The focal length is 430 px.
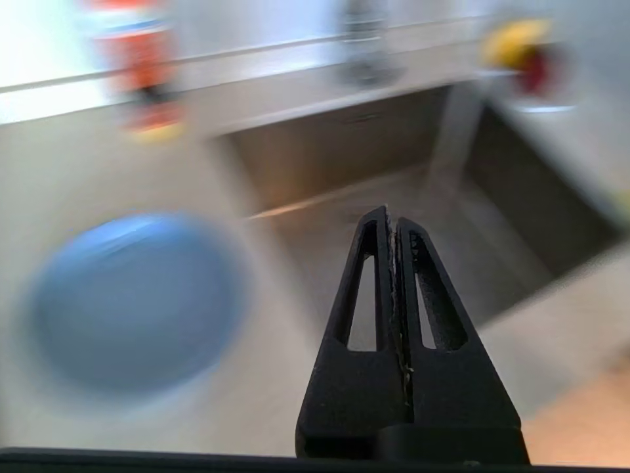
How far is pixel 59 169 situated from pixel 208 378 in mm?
333

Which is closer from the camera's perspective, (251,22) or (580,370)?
(580,370)

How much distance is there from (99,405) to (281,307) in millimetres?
189

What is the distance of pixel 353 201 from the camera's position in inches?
33.32

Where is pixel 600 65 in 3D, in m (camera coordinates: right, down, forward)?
(0.499, -0.299, 0.708)

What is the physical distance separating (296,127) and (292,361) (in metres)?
0.39

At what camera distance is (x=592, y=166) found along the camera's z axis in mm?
678

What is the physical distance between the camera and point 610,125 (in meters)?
0.71

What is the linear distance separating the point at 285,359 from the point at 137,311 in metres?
0.16

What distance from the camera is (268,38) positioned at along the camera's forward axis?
664mm

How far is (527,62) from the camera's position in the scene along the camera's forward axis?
0.72 metres

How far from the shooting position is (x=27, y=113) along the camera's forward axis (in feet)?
1.94

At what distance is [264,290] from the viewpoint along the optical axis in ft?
1.56

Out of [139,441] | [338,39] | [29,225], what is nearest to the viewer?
[139,441]

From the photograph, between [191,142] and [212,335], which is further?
[191,142]

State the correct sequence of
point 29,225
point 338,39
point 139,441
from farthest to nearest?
point 338,39
point 29,225
point 139,441

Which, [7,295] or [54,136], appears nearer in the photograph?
[7,295]

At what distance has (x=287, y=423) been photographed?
40.0 centimetres

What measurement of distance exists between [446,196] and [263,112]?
429 mm

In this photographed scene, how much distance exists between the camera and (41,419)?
38.6cm

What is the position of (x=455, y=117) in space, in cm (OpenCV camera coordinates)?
(28.3, -23.8, 84.2)

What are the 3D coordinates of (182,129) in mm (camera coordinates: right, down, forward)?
(-184, -150, 617)

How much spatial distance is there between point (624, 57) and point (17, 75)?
35.13 inches
